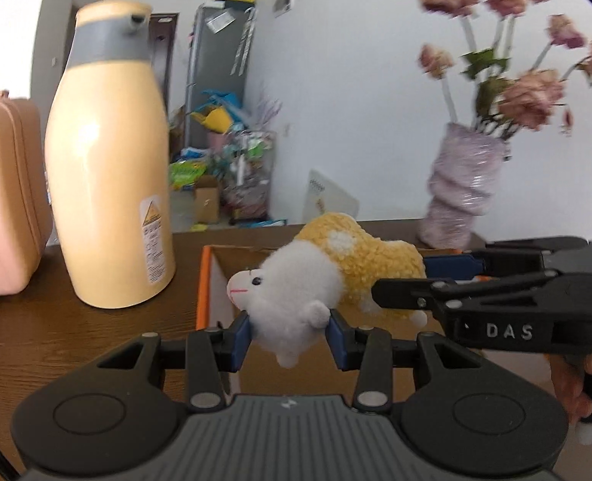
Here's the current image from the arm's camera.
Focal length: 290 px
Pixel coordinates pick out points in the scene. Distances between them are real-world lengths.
Input: How far is the point at (384, 34) to the point at (365, 408)?
Output: 118 cm
Input: Check if the point at (365, 408) is closer to camera than the point at (251, 209). Yes or no?
Output: yes
Input: How do the point at (180, 14) and the point at (69, 315) compare, which is closer to the camera?
Output: the point at (69, 315)
Input: Distance, the point at (69, 315) to the point at (154, 244)?
Output: 13 cm
Input: what's the gap in depth from the point at (154, 244) to the point at (316, 112)
Output: 109 cm
Input: Length of the straight line joining the point at (180, 14) and the point at (251, 209)?
Output: 340 cm
